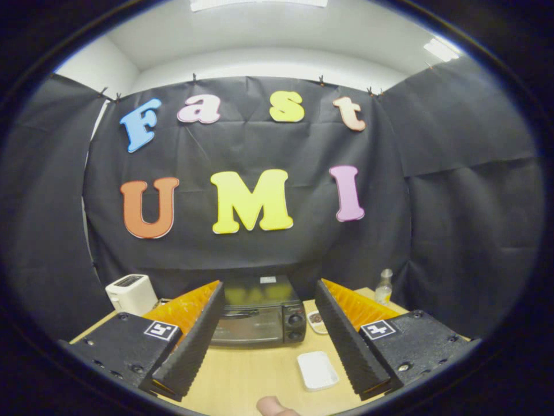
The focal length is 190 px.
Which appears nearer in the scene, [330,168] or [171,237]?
[171,237]

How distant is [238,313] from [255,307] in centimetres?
4.3

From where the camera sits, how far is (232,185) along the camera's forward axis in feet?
2.676

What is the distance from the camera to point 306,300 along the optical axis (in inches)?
30.40

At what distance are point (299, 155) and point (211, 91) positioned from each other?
2.338 feet

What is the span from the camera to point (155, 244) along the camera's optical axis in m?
0.691

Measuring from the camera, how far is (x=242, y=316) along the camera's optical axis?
0.351 metres

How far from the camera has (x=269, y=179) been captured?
84.8cm

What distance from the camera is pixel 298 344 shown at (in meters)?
0.399

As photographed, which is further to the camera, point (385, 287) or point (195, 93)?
point (195, 93)

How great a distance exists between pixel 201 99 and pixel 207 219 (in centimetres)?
78.4

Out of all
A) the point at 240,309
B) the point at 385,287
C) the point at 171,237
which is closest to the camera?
the point at 240,309

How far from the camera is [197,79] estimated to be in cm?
82.8

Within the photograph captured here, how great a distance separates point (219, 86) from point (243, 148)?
21.59 inches

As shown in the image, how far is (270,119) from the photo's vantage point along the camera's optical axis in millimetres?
883

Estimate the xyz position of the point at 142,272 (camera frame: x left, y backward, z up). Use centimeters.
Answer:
(62.2, -64.4, -34.2)

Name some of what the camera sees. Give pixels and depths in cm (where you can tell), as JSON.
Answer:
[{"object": "toaster oven", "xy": [257, 315], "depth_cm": 36.0}, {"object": "white ceiling", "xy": [272, 29]}, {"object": "light wooden table", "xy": [254, 375]}]

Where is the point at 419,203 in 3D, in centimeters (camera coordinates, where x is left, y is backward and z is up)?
(-78.5, -79.3, 3.4)
